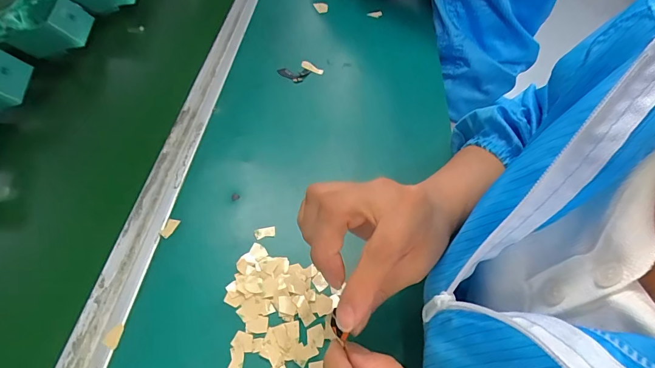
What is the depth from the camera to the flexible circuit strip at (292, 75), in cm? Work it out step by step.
Edges: (277, 70), (311, 72)
Actual span parallel to the image plane ≈ 4.8 cm
Span in pixels = √((311 - 277)² + (72 - 70)²) = 34 px
Focal length ≈ 370 px
Distance from the camera = focal length · actual span / span in pixels = 370 · 4.8 / 34 = 52.2 cm
